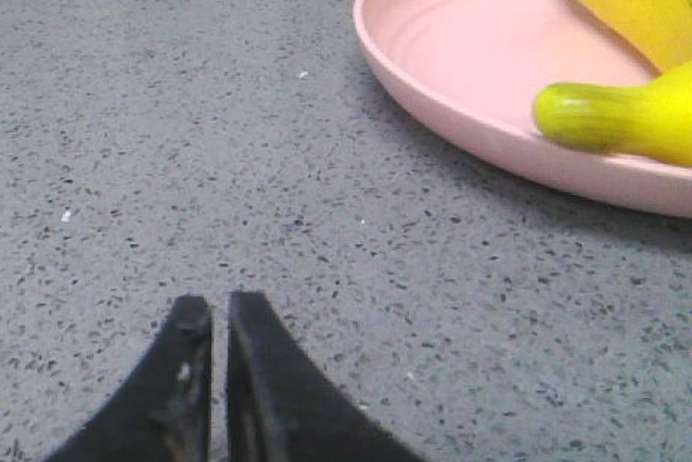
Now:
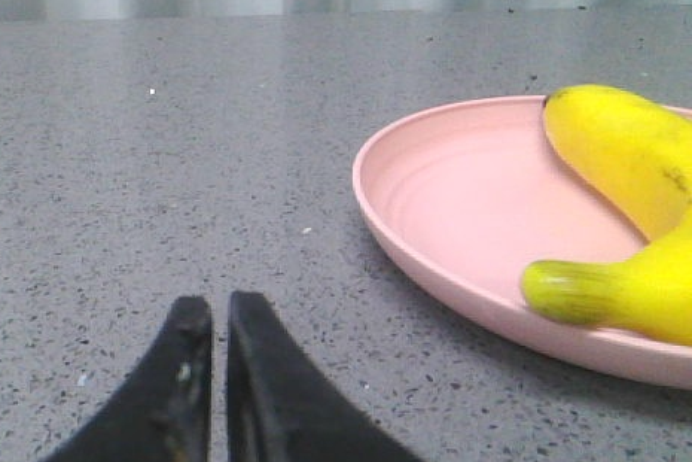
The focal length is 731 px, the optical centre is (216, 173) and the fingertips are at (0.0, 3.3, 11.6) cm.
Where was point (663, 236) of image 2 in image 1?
[678, 65]
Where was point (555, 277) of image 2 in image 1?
[572, 99]
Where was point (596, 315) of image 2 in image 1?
[612, 138]
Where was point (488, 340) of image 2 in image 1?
[491, 176]
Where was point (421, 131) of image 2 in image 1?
out of view
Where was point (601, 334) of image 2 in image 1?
[616, 160]
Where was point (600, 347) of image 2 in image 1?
[612, 175]
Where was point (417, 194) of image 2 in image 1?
[423, 33]
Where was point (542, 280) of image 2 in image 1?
[558, 103]
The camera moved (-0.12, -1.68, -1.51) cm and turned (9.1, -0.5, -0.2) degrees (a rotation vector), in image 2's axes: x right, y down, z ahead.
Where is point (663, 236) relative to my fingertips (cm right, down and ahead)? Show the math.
Same point in image 1: (678, 65)
Lens distortion: small
Corrected for the turn = (678, 65) rotated by (-9.1, 0.5, 0.2) degrees = (682, 183)
Parallax in y = 183 - 236 = -53 px
Pixels from centre = 183 - 173 = 10 px
Depth = (focal length * move down - pixels from centre * move ahead) / parallax = (731 * (-1.68) - 10 * (-1.51)) / (-53) = (-1228.08 - (-15.1)) / (-53) = -1212.98 / (-53) = 22.9 cm
Right of the camera: about 13.8 cm
Down from the camera: about 1.9 cm
From the fingertips = (right, down, depth) - fingertips = (13.8, 1.9, 22.9) - (0.0, 3.3, 11.6) = (13.8, -1.4, 11.3) cm
Between the fingers? no
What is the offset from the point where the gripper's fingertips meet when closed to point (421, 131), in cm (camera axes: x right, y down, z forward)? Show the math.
Same point in image 1: out of view, so can't triangulate
Depth by eye: about 35.2 cm
Right of the camera = (x - centre x) * depth / focal length = (421 - 216) * 35.2 / 731 = 9.9 cm
Down from the camera = (y - centre y) * depth / focal length = (131 - 173) * 35.2 / 731 = -2.0 cm
From the fingertips = (right, down, depth) - fingertips = (9.9, -2.0, 35.2) - (0.0, 3.3, 11.6) = (9.9, -5.3, 23.6) cm
Between the fingers? no
